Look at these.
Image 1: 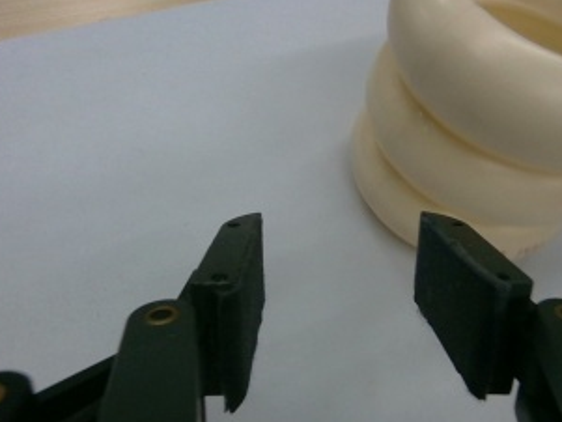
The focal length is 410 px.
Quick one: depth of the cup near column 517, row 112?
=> Around 103 mm.
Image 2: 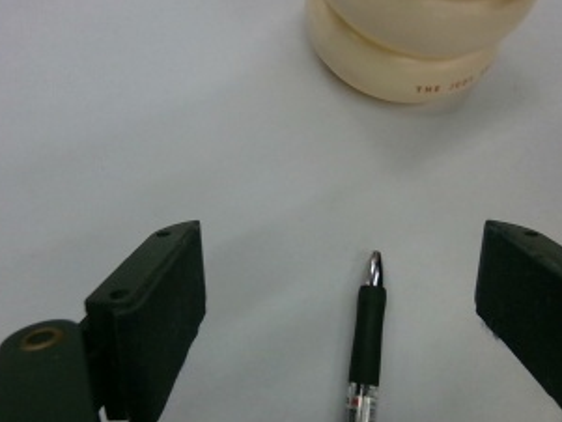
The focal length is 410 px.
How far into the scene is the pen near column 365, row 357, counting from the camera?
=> Its depth is about 151 mm.
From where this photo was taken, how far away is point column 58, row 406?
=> About 51 mm.
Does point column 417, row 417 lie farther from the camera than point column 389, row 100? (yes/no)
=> no
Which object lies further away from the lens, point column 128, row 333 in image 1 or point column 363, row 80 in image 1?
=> Point column 363, row 80 in image 1 is further away.
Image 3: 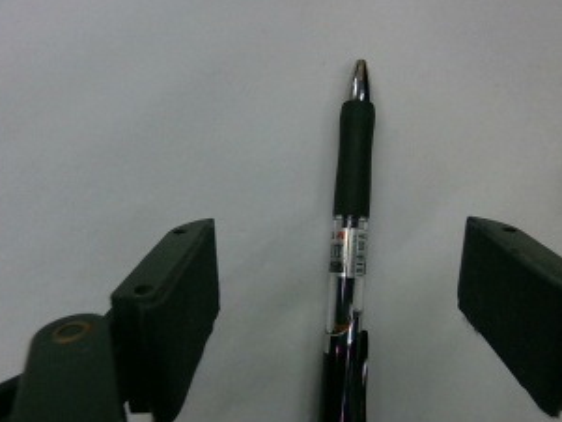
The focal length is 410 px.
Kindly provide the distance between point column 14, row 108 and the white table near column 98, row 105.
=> 28 mm
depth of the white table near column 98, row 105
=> It's about 143 mm away.
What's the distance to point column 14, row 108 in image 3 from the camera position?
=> The camera is 143 mm from point column 14, row 108 in image 3.
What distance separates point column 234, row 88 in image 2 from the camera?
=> It's roughly 208 mm from the lens.
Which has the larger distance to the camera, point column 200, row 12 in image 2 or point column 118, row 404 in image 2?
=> Point column 200, row 12 in image 2 is the farther one.
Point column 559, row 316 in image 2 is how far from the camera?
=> About 71 mm.
